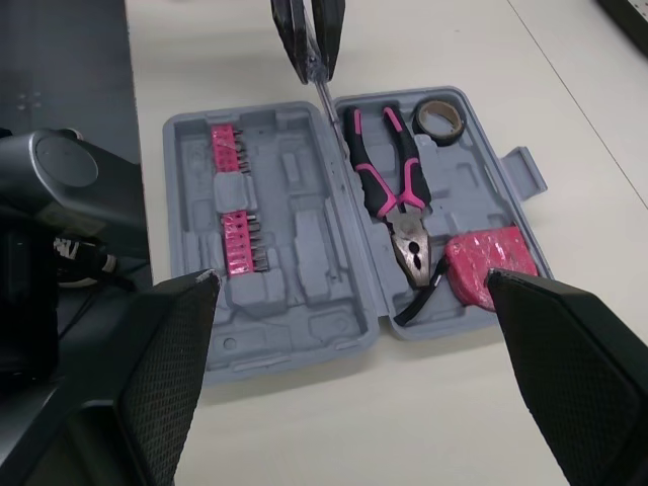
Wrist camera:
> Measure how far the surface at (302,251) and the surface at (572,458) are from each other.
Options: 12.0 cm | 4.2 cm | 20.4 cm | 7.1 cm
20.4 cm
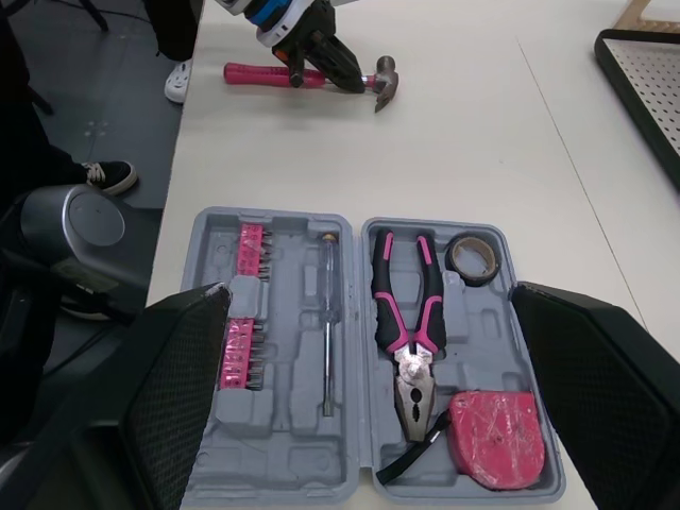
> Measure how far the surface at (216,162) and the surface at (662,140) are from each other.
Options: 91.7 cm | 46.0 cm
46.0 cm
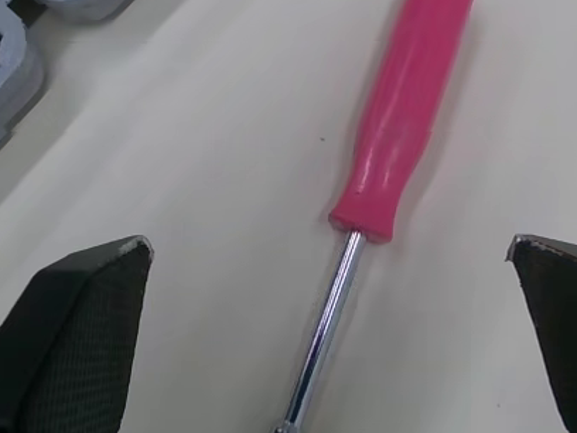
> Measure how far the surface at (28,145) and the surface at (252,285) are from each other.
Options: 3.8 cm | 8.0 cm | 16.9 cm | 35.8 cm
8.0 cm
